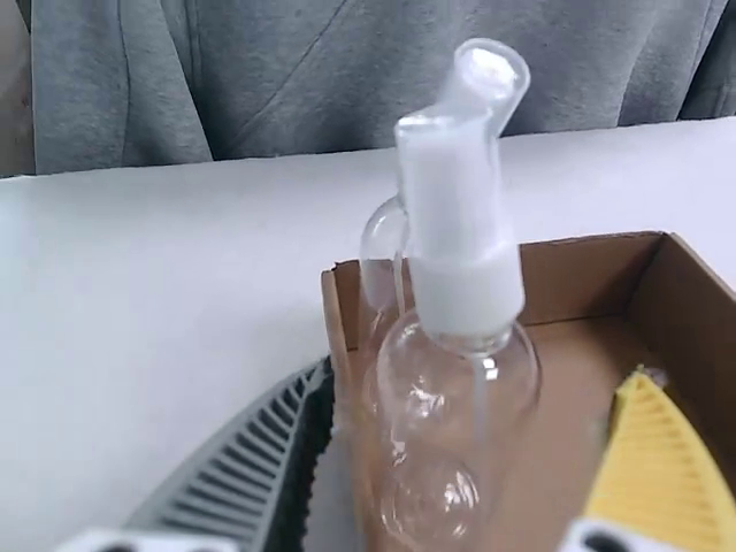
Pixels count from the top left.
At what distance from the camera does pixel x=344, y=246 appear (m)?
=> I'd estimate 0.331 m.
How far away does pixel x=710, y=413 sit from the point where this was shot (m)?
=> Maybe 0.221 m.
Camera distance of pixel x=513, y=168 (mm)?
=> About 389 mm.
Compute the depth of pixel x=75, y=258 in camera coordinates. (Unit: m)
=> Maybe 0.324 m.
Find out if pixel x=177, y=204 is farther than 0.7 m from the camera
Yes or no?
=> no
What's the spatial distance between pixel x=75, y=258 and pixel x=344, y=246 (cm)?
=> 16.7 cm
